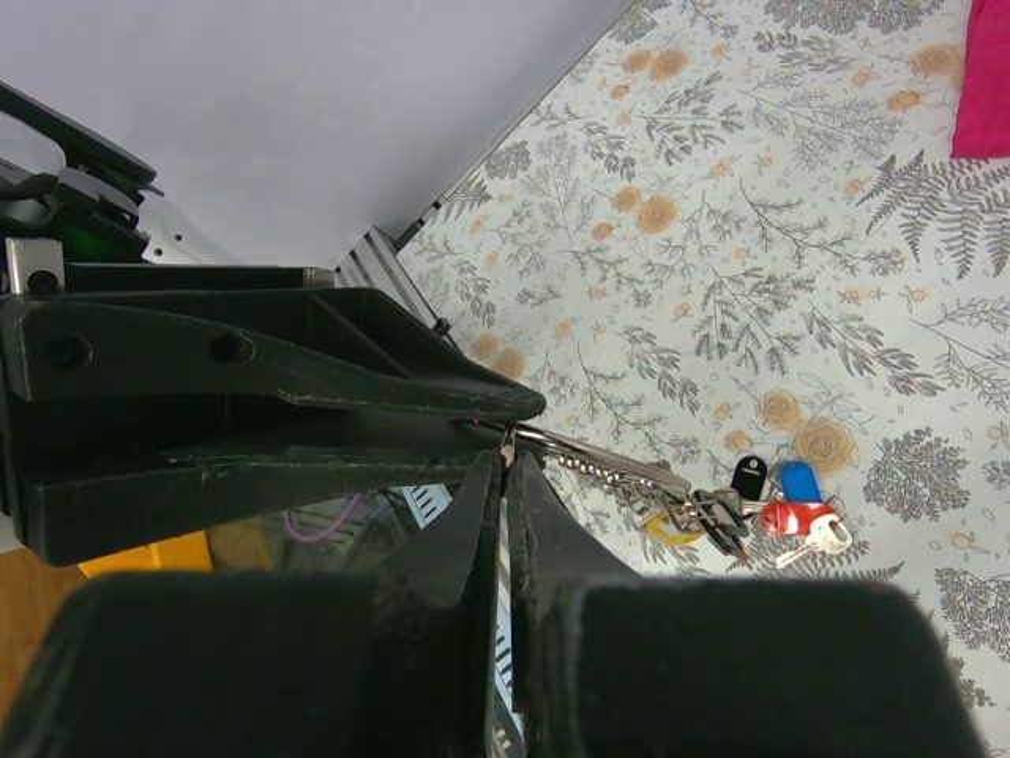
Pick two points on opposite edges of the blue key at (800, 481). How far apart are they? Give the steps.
Physical size ≈ 2.8 cm
Opposite edges: (800, 461), (800, 501)
Apparent size = 501 - 461 = 40 px
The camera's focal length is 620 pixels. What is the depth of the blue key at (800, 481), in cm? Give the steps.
Distance from the camera = focal length × physical size / apparent size = 620 × 2.8 / 40 = 43.4 cm
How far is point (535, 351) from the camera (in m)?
0.601
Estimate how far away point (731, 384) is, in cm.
48.6
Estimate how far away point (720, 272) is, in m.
0.523
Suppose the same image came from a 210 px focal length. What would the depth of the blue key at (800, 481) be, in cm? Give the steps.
Distance from the camera = focal length × physical size / apparent size = 210 × 2.8 / 40 = 14.7 cm
